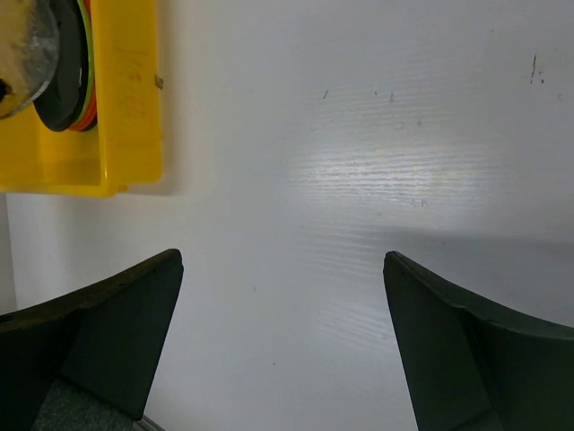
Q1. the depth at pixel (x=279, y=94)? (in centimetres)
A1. 25.8

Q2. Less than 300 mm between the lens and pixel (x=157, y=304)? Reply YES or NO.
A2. YES.

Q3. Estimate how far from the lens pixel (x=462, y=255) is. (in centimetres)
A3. 19.1

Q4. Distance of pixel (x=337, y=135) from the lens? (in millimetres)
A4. 231

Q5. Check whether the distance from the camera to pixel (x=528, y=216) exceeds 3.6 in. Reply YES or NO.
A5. YES.

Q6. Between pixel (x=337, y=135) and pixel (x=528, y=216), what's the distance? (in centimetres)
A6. 11.8

